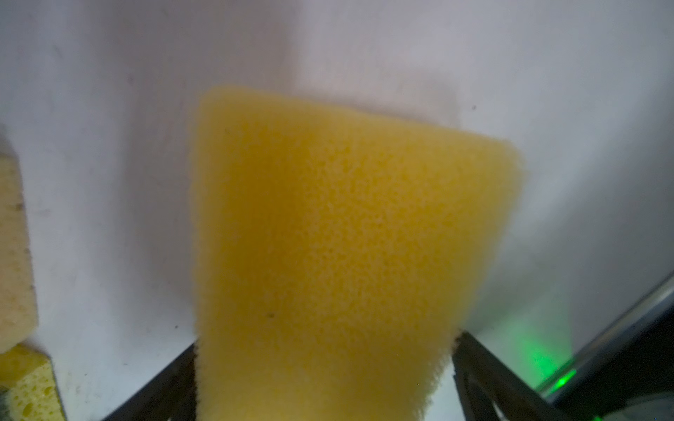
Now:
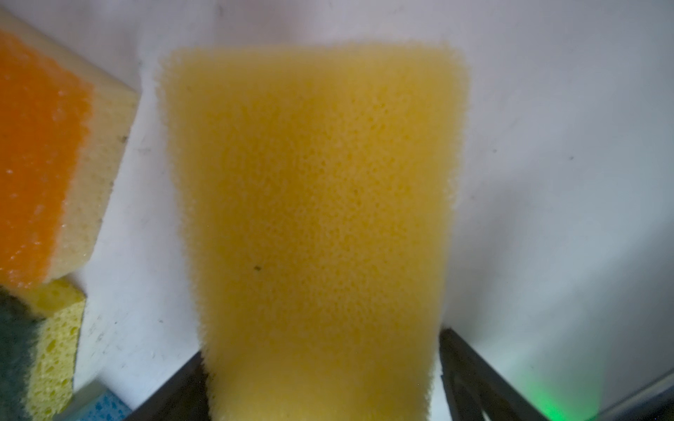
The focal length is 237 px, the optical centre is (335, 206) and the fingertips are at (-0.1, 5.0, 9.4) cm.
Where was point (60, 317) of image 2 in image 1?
[26, 384]
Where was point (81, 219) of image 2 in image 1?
[4, 293]
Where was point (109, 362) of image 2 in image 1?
[94, 409]
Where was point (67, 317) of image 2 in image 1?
[34, 381]
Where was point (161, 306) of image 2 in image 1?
[122, 352]
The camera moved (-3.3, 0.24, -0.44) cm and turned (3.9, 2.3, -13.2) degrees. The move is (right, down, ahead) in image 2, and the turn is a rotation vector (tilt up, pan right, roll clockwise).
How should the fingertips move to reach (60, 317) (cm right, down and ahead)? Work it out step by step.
Match in image 1: (26, 384)
Lens distortion: small
With the camera's turn undone = (26, 384) rotated by (-3.9, -2.3, 13.2) degrees = (-56, 336)
Shift in x = -56 − 60 = -116 px
Pixels from centre = -56 − 335 = -391 px
Depth = (focal length × move right − pixels from centre × move ahead) / shift = (237 × (-3.3) − (-391) × (-0.44)) / (-116) = (-782.1 − 172.04) / (-116) = -954.14 / (-116) = 8.2 cm
Right of the camera ≈ -9.6 cm
Down from the camera ≈ 3.6 cm
Offset = (right, down, depth) − fingertips = (-9.6, 3.6, 8.2) − (-0.1, 5.0, 9.4) = (-9.5, -1.4, -1.2) cm
Is that point where the fingertips would close? no
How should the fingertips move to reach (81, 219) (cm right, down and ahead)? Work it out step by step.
Match in image 1: (4, 293)
Lens distortion: small
With the camera's turn undone = (4, 293) rotated by (-3.9, -2.3, 13.2) degrees = (-46, 231)
Shift in x = -46 − 81 = -127 px
Pixels from centre = -46 − 335 = -381 px
Depth = (focal length × move right − pixels from centre × move ahead) / shift = (237 × (-3.3) − (-381) × (-0.44)) / (-127) = (-782.1 − 167.64) / (-127) = -949.74 / (-127) = 7.5 cm
Right of the camera = (x − centre x) × depth / focal length = (81 − 335) × 7.5 / 237 = -8.0 cm
Down from the camera = (y − centre y) × depth / focal length = (219 − 206) × 7.5 / 237 = 0.4 cm
Offset = (right, down, depth) − fingertips = (-8.0, 0.4, 7.5) − (-0.1, 5.0, 9.4) = (-7.9, -4.6, -1.9) cm
Is that point where the fingertips would close? no
